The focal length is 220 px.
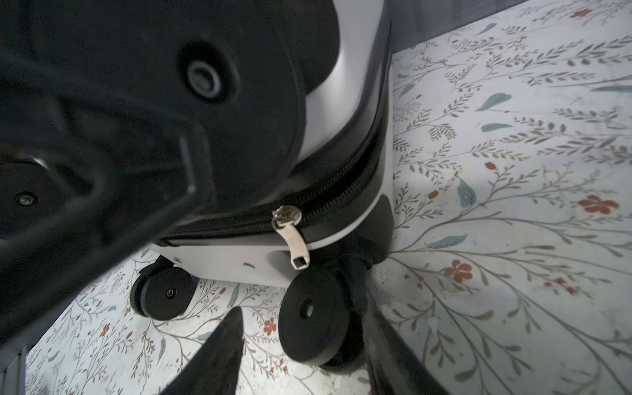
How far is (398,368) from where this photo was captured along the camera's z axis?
6.9 centimetres

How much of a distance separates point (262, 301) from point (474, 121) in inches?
11.06

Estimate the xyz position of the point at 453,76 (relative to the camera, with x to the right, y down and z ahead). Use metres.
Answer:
(0.197, -0.142, 0.291)

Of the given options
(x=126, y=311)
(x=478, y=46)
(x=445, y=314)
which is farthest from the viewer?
(x=126, y=311)

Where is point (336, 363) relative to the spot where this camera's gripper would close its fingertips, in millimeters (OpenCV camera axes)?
(20, 45, 37)

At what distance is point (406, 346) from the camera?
0.069m

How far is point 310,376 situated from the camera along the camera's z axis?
16.5cm

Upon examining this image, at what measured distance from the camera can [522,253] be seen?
5.71 inches

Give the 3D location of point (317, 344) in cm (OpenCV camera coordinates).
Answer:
(0.7, 7.9, 12.3)

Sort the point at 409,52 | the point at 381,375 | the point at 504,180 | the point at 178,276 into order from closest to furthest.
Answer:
the point at 381,375, the point at 504,180, the point at 178,276, the point at 409,52

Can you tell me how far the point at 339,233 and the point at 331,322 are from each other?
4.9 cm

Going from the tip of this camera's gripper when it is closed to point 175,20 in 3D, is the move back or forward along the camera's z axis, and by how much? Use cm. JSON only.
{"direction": "back", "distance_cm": 4.3}

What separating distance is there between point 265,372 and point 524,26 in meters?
0.466

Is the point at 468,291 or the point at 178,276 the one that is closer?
the point at 468,291

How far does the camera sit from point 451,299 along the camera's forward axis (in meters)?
0.149

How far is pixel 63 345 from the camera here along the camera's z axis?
0.388 m

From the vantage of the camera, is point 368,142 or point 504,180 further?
point 504,180

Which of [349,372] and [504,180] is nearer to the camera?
[349,372]

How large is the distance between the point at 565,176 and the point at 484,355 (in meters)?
0.133

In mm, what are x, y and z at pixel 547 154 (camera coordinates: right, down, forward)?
(191, -28, 174)

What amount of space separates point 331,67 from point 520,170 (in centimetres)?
18.5

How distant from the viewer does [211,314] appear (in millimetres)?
254

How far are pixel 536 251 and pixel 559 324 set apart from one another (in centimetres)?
4.0

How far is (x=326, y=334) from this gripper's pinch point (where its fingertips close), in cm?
3.9

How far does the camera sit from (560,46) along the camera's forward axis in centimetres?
23.1

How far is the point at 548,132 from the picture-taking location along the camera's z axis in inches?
7.25

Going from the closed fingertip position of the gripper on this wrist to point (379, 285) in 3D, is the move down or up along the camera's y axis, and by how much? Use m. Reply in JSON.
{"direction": "down", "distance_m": 0.020}
